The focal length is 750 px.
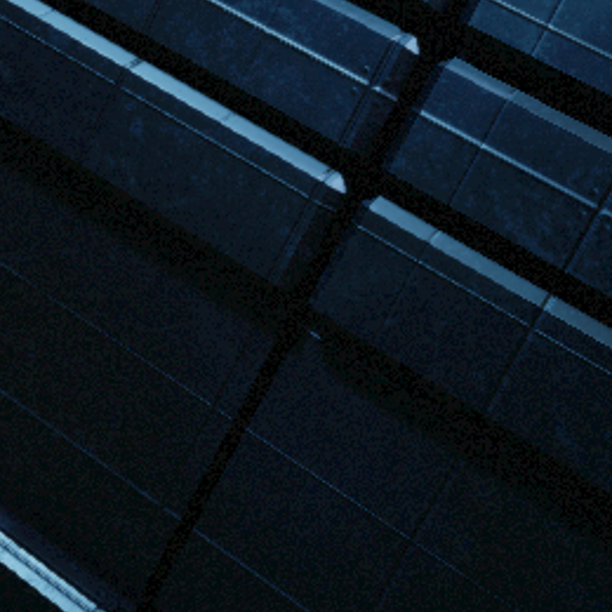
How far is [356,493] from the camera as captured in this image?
15.5 ft

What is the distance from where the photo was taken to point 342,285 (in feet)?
14.6

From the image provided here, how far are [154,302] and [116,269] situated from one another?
0.35 metres

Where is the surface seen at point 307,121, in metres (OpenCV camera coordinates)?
(0.03, -1.11, 4.48)

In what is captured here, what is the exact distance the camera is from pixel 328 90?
4.41 metres

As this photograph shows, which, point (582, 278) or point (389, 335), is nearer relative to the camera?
point (582, 278)

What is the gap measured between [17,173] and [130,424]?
1894mm

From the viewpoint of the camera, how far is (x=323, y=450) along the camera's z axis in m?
4.79

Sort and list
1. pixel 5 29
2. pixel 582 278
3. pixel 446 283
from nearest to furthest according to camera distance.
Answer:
1. pixel 582 278
2. pixel 446 283
3. pixel 5 29

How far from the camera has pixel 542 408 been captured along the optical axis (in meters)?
4.03

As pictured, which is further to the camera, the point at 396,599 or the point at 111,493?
the point at 111,493

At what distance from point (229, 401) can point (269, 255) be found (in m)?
1.02

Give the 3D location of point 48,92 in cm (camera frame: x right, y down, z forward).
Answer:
(-161, -140, 516)

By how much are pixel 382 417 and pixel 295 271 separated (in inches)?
40.5

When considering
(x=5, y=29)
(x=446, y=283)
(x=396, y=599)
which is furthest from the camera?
(x=5, y=29)

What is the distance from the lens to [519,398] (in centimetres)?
408

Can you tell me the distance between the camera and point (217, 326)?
5.02 meters

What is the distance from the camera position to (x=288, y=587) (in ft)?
16.2

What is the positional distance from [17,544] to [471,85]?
13.7ft

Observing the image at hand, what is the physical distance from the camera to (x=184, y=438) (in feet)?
16.9

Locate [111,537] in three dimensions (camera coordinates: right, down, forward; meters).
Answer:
(-1.21, 1.50, 5.41)

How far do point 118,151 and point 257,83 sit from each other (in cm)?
102

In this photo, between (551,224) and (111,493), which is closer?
(551,224)
